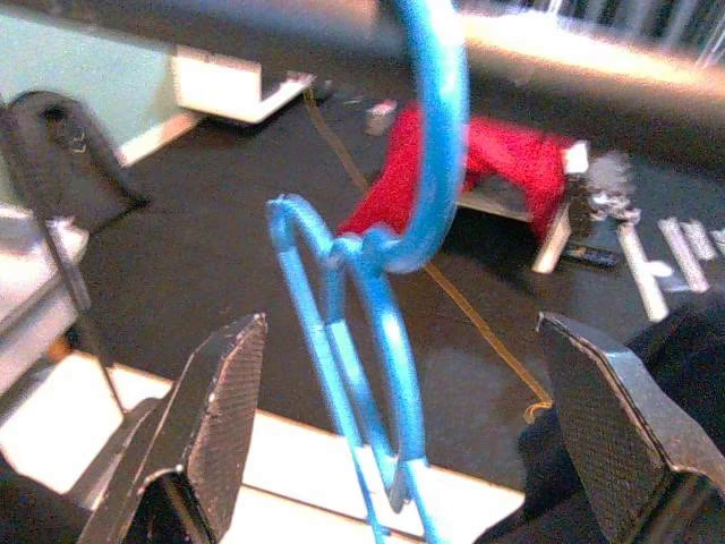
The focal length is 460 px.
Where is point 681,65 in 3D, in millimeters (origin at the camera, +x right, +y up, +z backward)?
(50, 31, -70)

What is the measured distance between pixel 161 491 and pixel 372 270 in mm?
67

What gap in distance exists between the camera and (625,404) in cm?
7.5

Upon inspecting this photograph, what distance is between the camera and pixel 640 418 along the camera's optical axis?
0.072 m

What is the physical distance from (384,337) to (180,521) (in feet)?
0.209

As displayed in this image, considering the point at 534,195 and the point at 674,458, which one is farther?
the point at 534,195

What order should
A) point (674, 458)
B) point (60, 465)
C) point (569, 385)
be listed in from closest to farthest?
point (674, 458)
point (569, 385)
point (60, 465)

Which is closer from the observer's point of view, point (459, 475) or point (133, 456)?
point (133, 456)

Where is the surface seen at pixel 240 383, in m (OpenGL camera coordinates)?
(-0.024, -0.023, -0.089)

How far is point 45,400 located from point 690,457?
121.0 centimetres

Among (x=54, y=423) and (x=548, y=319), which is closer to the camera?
(x=548, y=319)

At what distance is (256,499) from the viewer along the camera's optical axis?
0.897 metres

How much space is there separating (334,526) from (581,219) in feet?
2.885

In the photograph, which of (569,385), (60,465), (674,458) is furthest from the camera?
(60,465)

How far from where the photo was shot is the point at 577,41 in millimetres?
70

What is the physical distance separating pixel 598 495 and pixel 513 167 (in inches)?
46.69

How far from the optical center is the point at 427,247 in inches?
3.66

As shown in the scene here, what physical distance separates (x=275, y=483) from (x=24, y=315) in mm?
575

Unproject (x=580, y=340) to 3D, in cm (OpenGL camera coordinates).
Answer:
(4.4, -1.5, -9.1)

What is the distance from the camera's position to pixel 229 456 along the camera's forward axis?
8.0cm

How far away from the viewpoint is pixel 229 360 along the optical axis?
0.085m

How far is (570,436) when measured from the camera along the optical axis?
0.312 ft

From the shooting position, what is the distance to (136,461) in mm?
67
